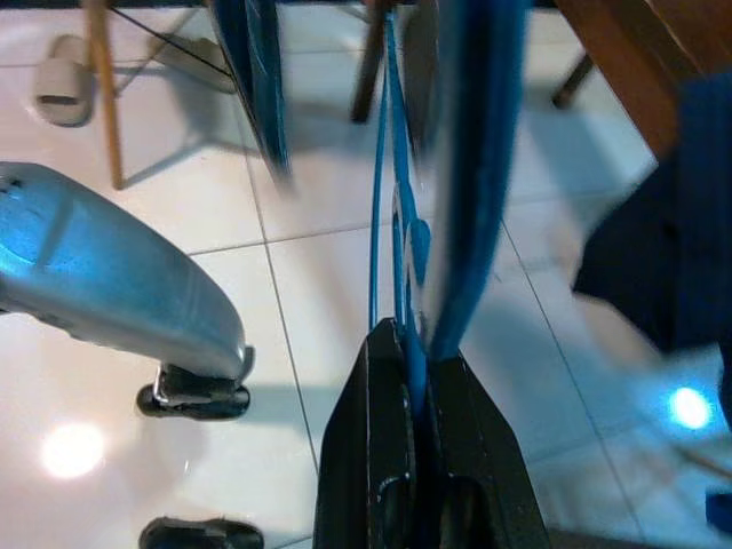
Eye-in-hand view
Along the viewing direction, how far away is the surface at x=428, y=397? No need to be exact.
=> Close to 7 cm.
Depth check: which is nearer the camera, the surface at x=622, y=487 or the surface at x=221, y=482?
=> The nearer one is the surface at x=221, y=482.
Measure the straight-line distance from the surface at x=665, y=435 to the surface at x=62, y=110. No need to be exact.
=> Estimated: 133 cm.
